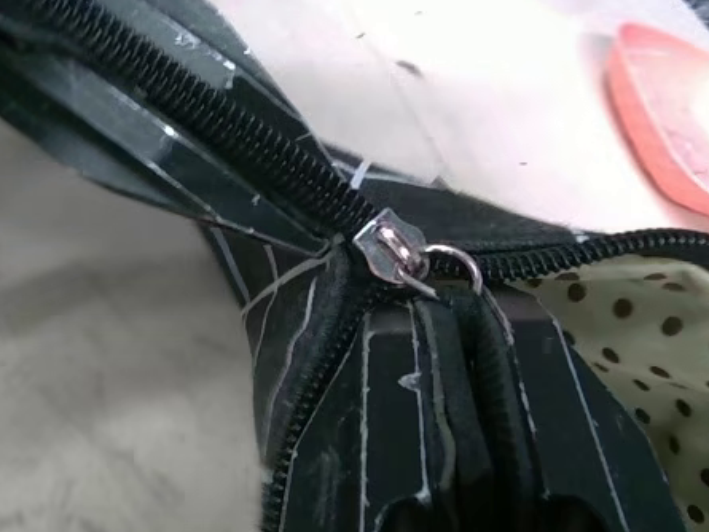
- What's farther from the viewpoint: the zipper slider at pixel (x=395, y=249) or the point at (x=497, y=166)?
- The point at (x=497, y=166).
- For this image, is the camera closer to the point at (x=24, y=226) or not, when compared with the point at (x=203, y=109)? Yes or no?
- No.
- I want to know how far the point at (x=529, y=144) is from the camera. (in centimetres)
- Approximately 30.6cm.
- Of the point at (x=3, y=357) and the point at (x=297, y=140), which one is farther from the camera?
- The point at (x=3, y=357).
